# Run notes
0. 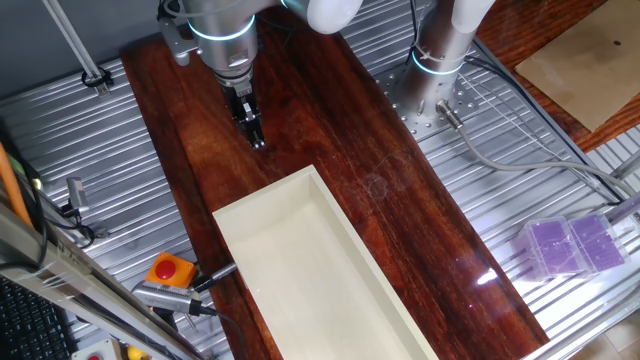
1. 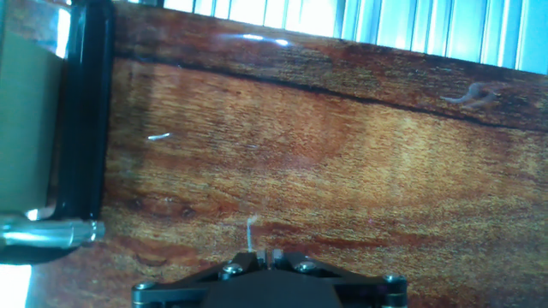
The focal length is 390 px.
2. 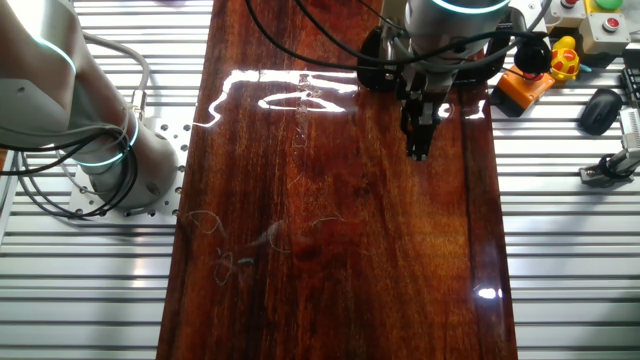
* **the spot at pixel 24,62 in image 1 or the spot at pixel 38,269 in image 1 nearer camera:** the spot at pixel 24,62 in image 1
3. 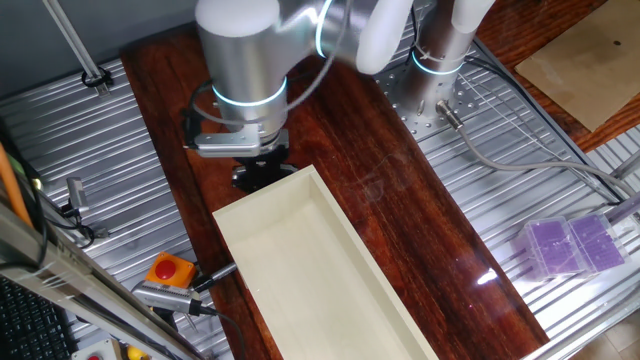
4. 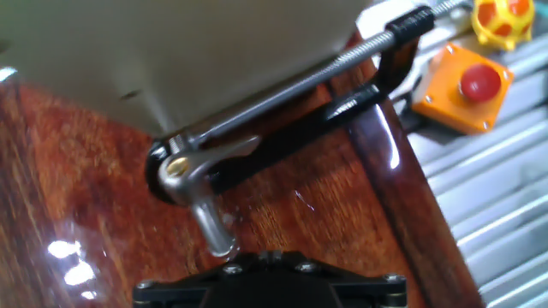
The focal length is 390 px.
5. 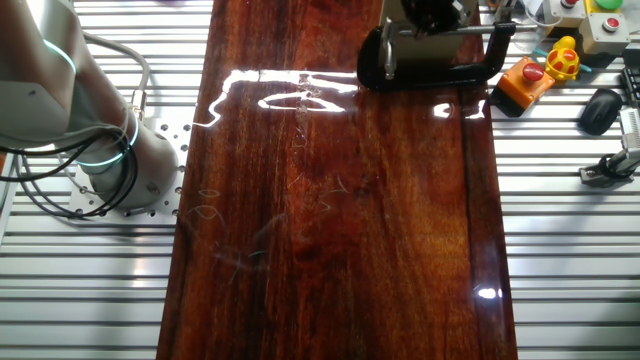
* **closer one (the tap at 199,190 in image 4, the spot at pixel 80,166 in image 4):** the tap at 199,190 in image 4
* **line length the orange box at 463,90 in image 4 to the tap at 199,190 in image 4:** 28 centimetres
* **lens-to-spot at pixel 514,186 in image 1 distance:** 43 centimetres
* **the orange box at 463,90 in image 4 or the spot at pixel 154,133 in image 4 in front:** the spot at pixel 154,133 in image 4
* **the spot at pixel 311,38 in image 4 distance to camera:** 25 centimetres
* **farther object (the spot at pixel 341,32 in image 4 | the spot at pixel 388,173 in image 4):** the spot at pixel 388,173 in image 4
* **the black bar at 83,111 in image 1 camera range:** 39 centimetres
